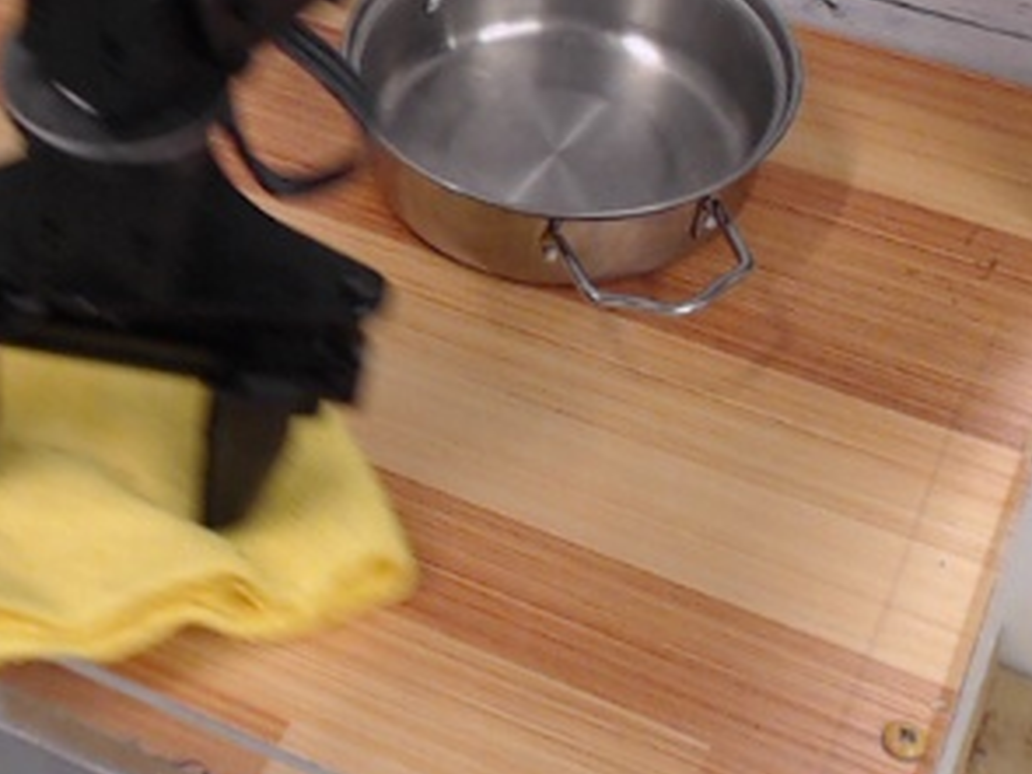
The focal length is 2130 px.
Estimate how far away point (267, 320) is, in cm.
39.1
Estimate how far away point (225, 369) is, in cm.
39.1
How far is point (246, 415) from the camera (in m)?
0.392
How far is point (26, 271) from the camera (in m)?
0.378
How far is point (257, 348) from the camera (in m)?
0.390
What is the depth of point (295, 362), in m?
0.389
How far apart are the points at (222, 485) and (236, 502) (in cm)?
0.6
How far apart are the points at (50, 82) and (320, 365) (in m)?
0.082
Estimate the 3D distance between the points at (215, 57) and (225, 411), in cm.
8.3
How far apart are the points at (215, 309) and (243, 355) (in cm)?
1.8
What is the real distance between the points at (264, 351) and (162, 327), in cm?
2.1
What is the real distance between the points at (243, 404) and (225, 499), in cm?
3.1
